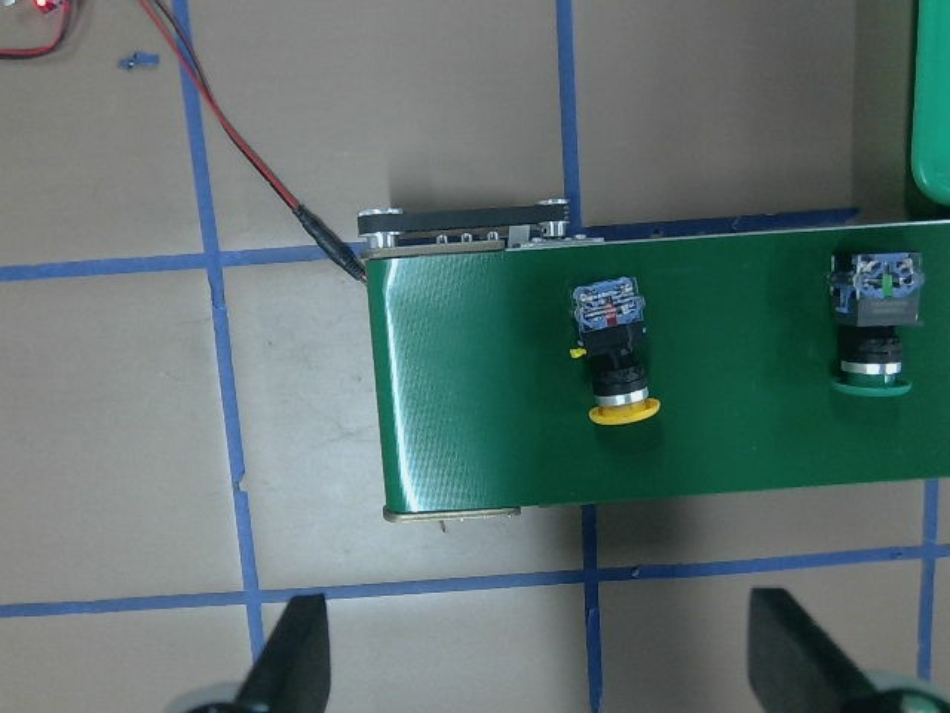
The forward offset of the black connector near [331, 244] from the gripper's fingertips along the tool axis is 11.7 inches.
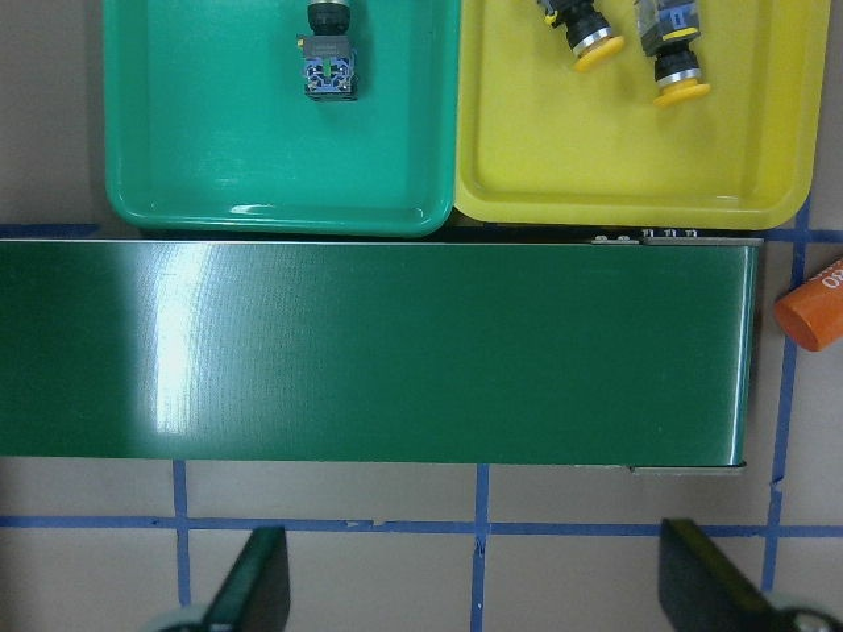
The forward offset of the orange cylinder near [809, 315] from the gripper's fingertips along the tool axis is 11.5 inches.
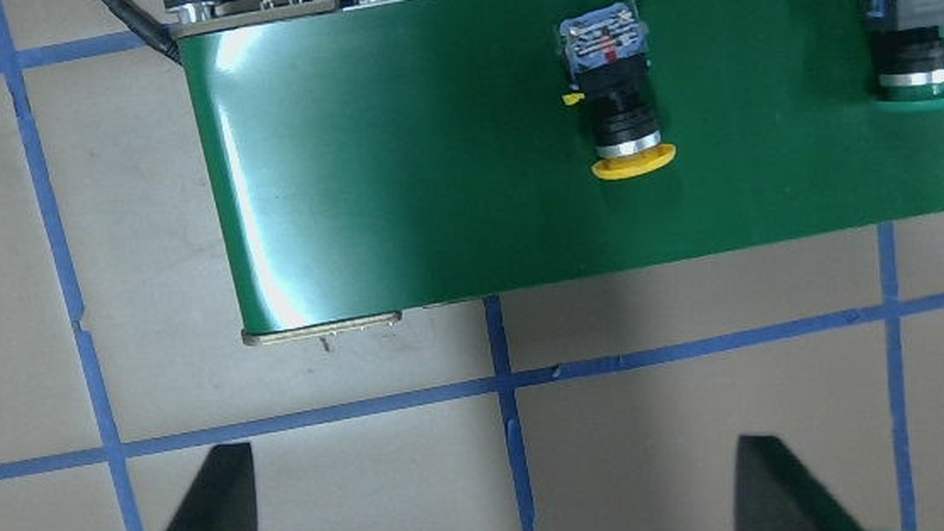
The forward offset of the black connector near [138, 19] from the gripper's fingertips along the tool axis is 11.0 inches.
